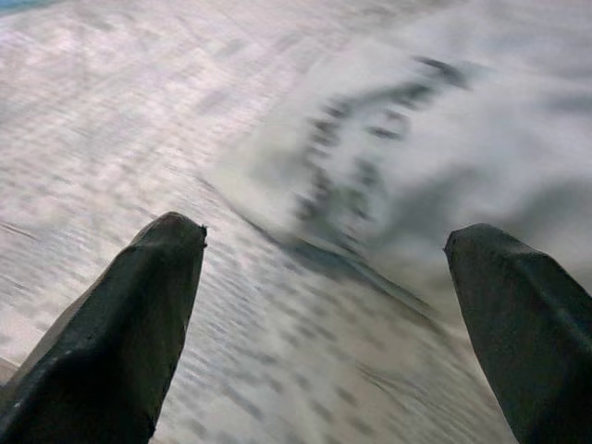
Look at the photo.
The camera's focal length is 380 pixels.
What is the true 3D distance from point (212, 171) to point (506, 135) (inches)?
9.6 inches.

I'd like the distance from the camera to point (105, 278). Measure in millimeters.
66 millimeters.

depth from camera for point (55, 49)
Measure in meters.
0.543 meters.

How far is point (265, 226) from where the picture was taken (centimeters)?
28.6 centimeters.

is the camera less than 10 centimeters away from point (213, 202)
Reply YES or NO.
NO.

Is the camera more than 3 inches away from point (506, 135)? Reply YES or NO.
YES.

